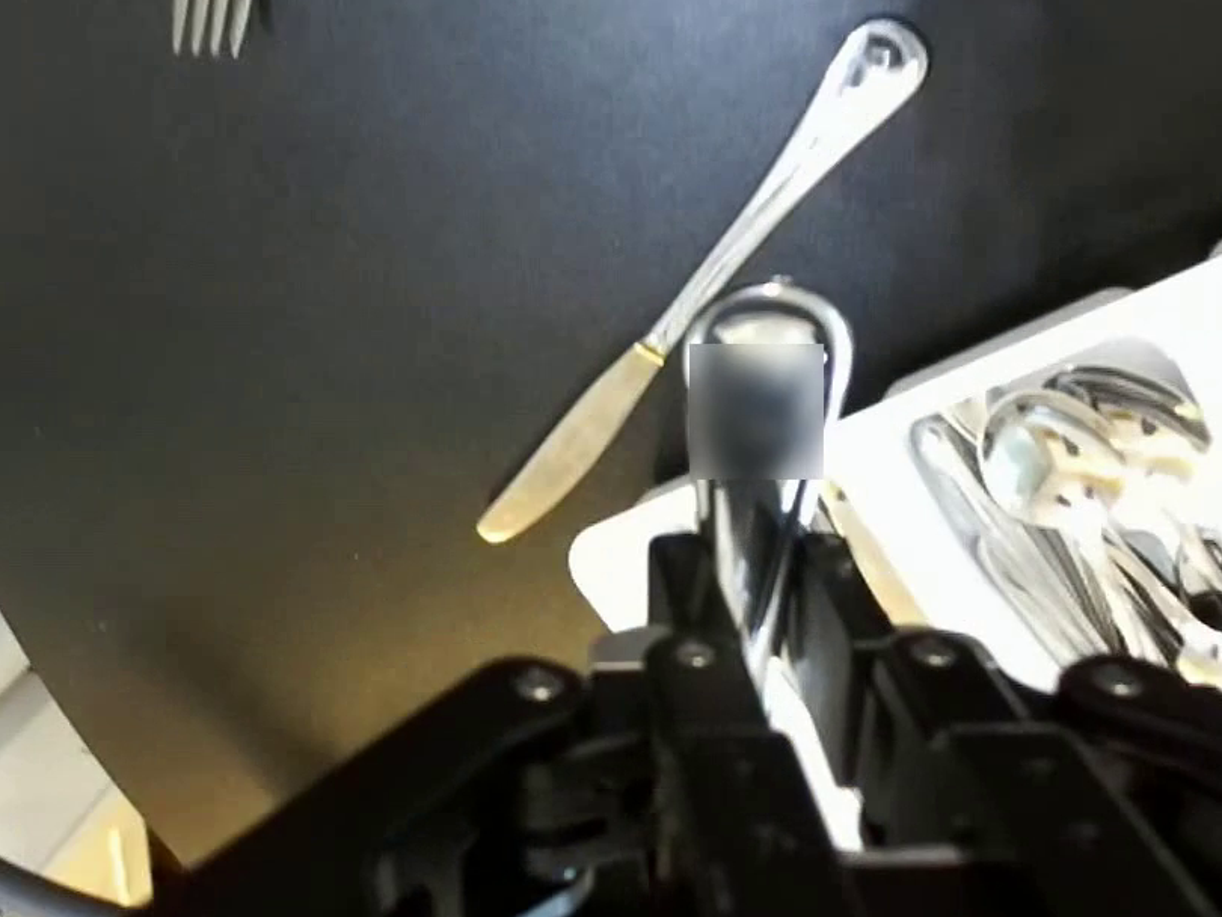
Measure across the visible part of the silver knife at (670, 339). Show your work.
Real size: about 20.9 cm
Endpoints: (526, 529), (908, 29)
Size in the image = sqrt((908 - 526)^2 + (529 - 29)^2) = 629 px
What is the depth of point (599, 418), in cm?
38.0
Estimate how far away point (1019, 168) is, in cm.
29.8
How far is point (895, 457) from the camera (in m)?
0.342
